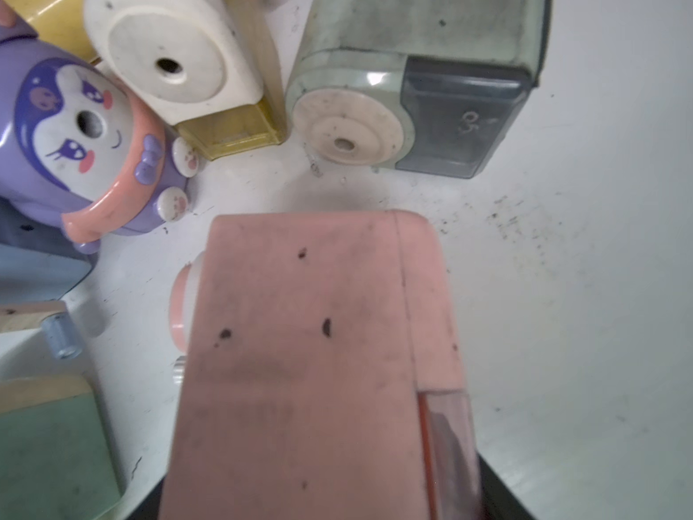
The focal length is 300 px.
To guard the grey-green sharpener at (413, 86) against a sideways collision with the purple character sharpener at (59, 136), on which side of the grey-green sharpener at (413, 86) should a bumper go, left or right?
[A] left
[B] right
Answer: A
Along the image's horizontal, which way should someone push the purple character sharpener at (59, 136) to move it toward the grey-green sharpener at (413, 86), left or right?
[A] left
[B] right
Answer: B
